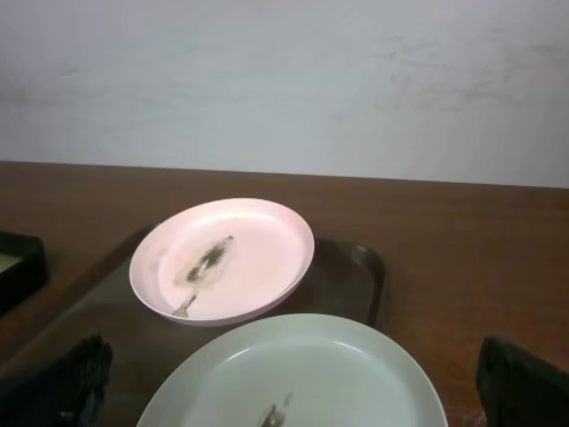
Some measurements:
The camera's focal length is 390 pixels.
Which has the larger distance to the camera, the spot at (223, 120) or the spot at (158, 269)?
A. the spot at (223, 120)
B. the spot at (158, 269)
A.
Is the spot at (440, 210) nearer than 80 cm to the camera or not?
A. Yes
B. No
A.
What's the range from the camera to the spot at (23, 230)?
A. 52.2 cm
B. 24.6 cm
A.
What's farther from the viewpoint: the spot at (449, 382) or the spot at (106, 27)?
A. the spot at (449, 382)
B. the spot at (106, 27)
B.
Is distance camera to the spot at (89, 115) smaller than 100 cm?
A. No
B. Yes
B.
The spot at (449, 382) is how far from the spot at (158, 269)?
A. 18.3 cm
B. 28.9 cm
B.
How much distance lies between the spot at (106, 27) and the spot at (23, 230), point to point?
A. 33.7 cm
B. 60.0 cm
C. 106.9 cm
A.
